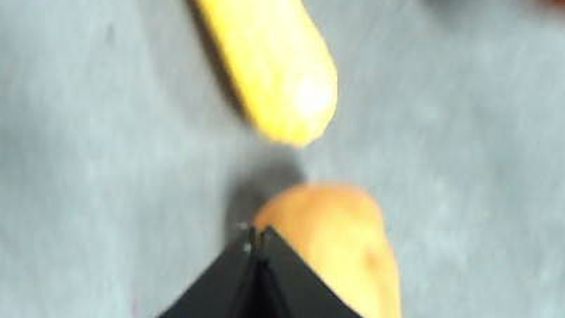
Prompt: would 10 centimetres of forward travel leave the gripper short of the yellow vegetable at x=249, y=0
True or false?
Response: true

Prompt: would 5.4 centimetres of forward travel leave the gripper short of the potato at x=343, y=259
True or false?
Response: true

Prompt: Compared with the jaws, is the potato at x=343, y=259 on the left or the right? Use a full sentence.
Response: Horizontally, the potato at x=343, y=259 is offset from the gripper to the right.

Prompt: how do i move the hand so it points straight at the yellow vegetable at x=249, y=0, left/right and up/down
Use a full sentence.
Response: Aligning the claw with the yellow vegetable at x=249, y=0 in the gripper's own frame takes 0.3 centimetres left and 2.5 centimetres up.

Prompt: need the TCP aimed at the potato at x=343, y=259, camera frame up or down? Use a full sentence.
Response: To face the potato at x=343, y=259 head-on, the arm should shift in its camera frame down.

